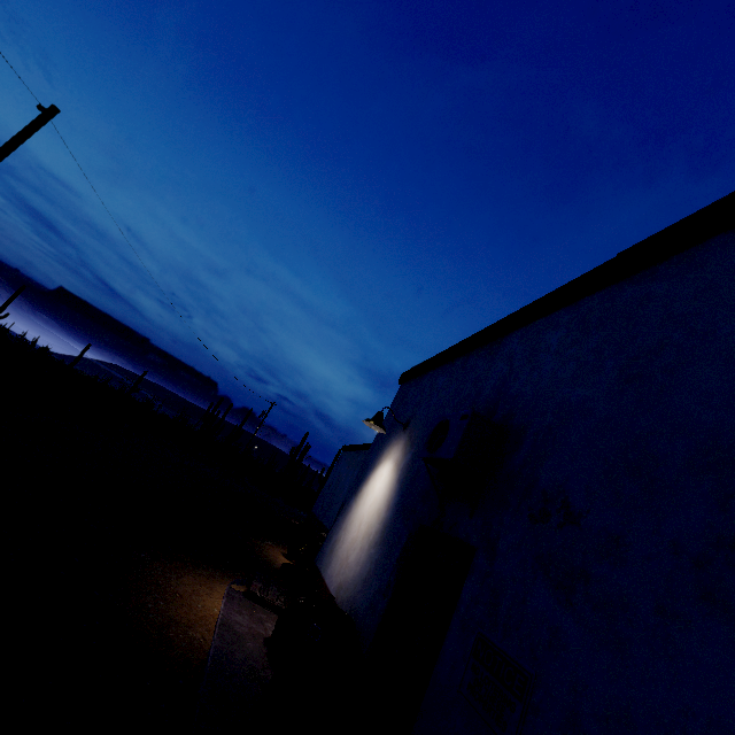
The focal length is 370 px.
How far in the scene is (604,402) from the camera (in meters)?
2.71

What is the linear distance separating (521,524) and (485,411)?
1.60 meters

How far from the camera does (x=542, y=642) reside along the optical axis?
2152 millimetres

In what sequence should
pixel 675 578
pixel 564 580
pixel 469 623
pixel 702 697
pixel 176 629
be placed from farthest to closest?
pixel 176 629, pixel 469 623, pixel 564 580, pixel 675 578, pixel 702 697

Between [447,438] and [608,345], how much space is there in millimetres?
1640

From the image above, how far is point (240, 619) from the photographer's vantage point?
16.7 ft

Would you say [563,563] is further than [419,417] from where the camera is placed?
No

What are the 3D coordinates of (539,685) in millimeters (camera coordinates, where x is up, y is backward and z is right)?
(-1762, -2039, 953)

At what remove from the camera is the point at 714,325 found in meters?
2.25

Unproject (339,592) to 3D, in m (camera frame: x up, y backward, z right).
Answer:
(-3.18, -5.20, -0.40)

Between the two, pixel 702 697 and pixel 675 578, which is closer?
pixel 702 697

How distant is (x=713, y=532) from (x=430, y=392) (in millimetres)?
4663

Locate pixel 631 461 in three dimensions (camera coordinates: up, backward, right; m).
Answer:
(-0.58, -2.27, 1.63)

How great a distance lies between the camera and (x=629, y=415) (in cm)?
246

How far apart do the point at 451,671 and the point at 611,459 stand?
6.16 feet

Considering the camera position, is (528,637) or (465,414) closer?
(528,637)

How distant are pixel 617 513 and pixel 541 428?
3.52 feet

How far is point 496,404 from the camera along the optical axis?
13.4 ft

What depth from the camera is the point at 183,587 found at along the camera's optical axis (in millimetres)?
5203

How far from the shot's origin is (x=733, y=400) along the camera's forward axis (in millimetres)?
1933

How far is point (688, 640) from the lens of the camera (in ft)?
5.18

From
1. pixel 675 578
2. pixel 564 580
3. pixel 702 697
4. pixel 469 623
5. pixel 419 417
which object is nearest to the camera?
pixel 702 697

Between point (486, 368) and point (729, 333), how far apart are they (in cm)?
275
